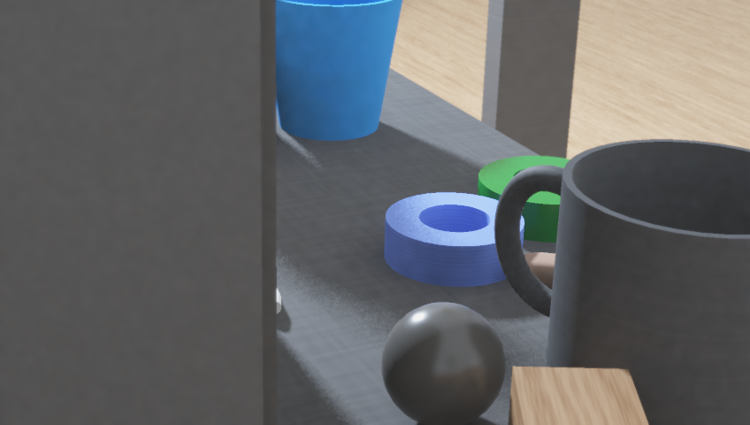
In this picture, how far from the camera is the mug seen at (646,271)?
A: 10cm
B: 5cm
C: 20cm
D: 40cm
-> D
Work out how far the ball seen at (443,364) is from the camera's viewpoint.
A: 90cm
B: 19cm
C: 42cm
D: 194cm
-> C
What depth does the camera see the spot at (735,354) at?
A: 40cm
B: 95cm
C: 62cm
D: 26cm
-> A
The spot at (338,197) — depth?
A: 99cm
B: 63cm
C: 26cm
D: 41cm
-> B
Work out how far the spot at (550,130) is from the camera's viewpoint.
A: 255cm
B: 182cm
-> A
